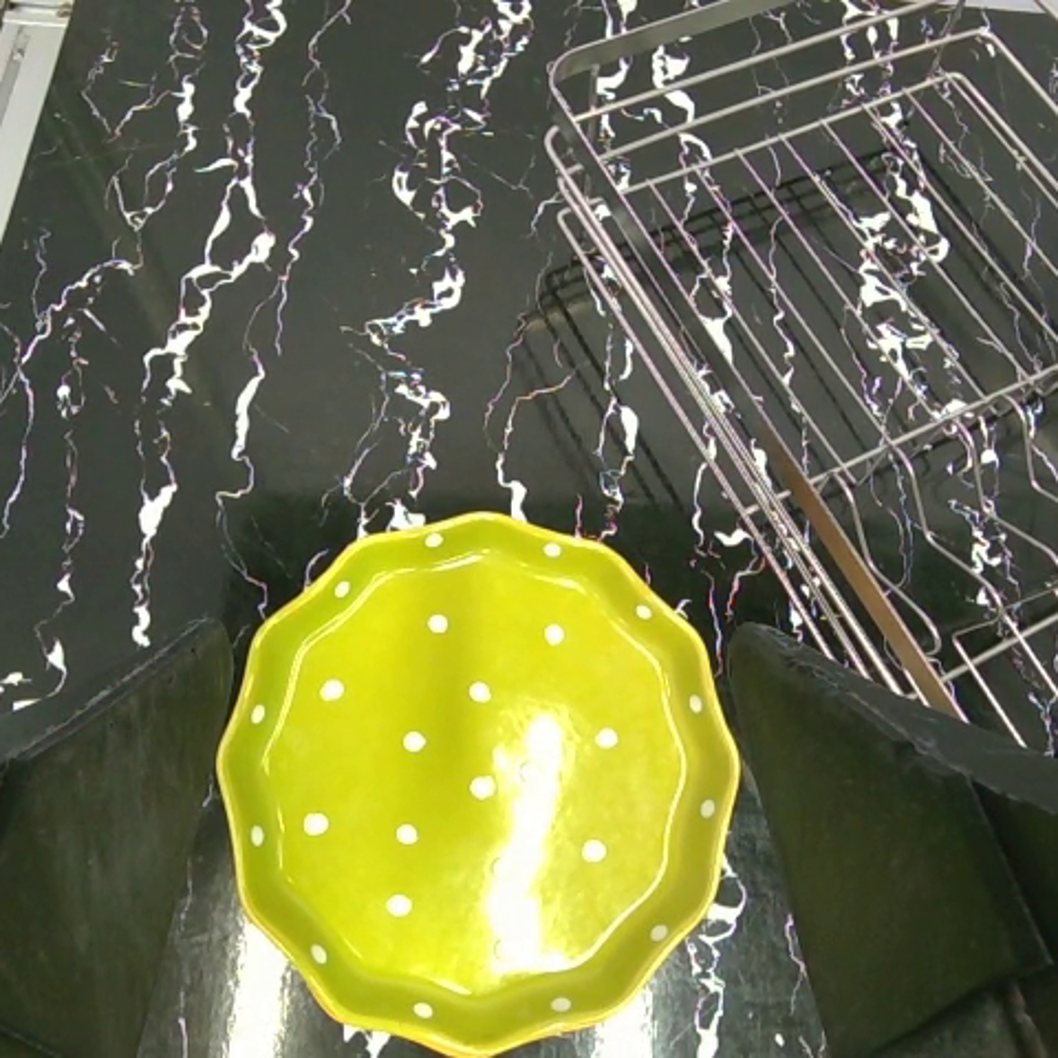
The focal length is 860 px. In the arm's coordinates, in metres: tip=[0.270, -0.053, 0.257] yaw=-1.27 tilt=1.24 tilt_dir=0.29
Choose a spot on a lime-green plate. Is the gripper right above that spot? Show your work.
Lime-green plate: pixel (481, 759)
Going straight down, the gripper lands at: (458, 773)
Offset right in the picture ~ 0.009 m
Offset up in the picture ~ 0.006 m
Picture right, in the arm's axes = (cos(yaw), sin(yaw)) = (cos(-1.27), sin(-1.27)) = (0.296, -0.955)
Picture up, in the arm's axes = (-sin(yaw), cos(yaw)) = (0.955, 0.296)
Move = offset right * picture right + offset up * picture up = 0.009 * (0.296, -0.955) + 0.006 * (0.955, 0.296) = (0.008, -0.007) m
Target = tip + move = (0.270, -0.053) + (0.008, -0.007) = (0.278, -0.060) m
Distance to move = sqrt(0.008**2 + (-0.007)**2) = 0.011 m
Lined up (within 0.02 m)? 0.011 < 0.02, so yes
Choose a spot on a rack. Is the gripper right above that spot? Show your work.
Rack: pixel (898, 276)
Going straight down, the gripper lands at: (458, 773)
Offset right in the picture ~ 0.246 m
Offset up in the picture ~ 0.288 m
Picture right, in the arm's axes = (cos(yaw), sin(yaw)) = (cos(-1.27), sin(-1.27)) = (0.296, -0.955)
Picture up, in the arm's axes = (-sin(yaw), cos(yaw)) = (0.955, 0.296)
Move = offset right * picture right + offset up * picture up = 0.246 * (0.296, -0.955) + 0.288 * (0.955, 0.296) = (0.348, -0.150) m
Target = tip + move = (0.270, -0.053) + (0.348, -0.150) = (0.618, -0.203) m
Distance to move = sqrt(0.348**2 + (-0.150)**2) = 0.379 m
Lined up (within 0.02 m)? 0.379 >= 0.02, so no
